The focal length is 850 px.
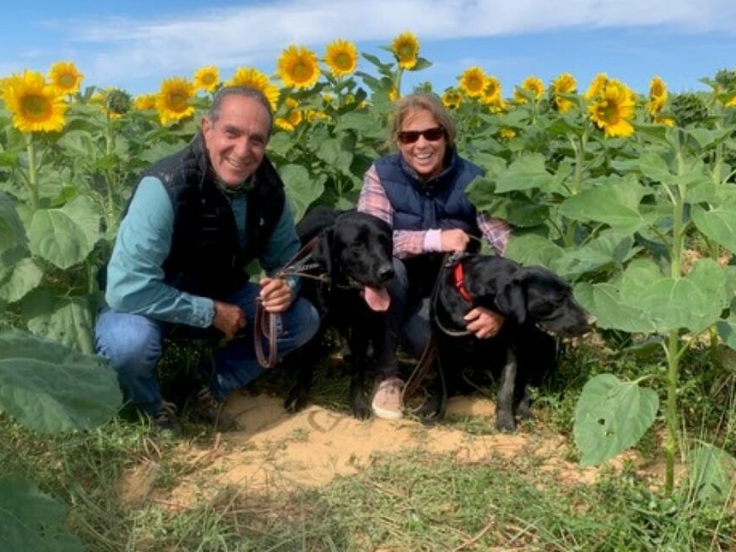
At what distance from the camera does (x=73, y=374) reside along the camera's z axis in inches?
73.3

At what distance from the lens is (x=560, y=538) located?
2.51 metres

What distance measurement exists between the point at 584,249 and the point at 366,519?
114 centimetres

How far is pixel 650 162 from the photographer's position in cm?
252

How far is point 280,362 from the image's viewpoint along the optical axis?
156 inches

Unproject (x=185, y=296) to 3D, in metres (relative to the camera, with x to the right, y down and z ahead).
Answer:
(-0.70, 0.08, 3.26)

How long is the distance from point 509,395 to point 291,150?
7.12 feet

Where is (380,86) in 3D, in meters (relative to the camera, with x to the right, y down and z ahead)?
(0.08, -1.17, 5.21)

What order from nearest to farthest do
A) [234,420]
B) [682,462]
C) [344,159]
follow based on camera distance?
[682,462], [234,420], [344,159]

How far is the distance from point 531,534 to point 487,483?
336 millimetres

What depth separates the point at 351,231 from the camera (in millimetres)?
3597

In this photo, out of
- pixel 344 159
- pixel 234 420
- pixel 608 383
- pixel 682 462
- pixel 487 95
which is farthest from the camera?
pixel 487 95

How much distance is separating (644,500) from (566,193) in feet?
5.09

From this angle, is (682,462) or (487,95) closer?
(682,462)

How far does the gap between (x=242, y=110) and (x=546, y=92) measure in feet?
15.8

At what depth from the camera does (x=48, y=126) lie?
11.1ft

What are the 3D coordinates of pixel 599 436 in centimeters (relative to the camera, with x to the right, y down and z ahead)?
(63, 44, 233)

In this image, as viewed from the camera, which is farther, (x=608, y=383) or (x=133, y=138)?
(x=133, y=138)

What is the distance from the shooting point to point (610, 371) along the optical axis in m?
3.78

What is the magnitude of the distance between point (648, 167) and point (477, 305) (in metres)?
1.18

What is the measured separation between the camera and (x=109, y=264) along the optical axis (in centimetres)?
325

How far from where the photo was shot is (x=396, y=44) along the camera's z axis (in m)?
5.20
